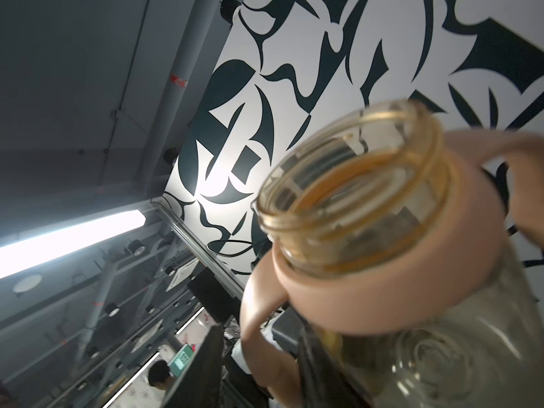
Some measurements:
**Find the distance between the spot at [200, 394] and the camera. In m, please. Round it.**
0.06

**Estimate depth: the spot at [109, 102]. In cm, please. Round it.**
224

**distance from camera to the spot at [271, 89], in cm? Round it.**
60

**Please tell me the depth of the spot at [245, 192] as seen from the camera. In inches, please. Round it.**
28

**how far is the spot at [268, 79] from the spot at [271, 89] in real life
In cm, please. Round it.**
3

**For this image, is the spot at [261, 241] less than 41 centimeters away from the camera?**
No

